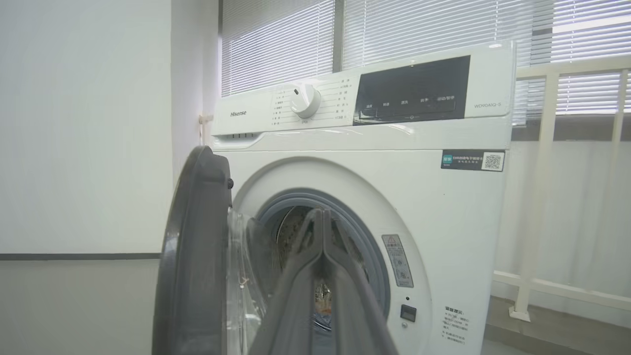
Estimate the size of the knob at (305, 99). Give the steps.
Real size ≈ 5.6 cm
Edges: (305, 84), (305, 118)
Apparent size = 118 − 84 = 34 px
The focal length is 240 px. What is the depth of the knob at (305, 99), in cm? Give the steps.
Distance = focal length × real size ÷ apparent size = 240 × 5.6 ÷ 34 = 39.5 cm
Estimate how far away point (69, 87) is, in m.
1.259
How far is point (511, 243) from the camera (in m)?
0.898
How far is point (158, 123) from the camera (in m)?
1.452
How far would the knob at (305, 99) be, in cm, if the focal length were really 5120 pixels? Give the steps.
Distance = focal length × real size ÷ apparent size = 5120 × 5.6 ÷ 34 = 843.3 cm
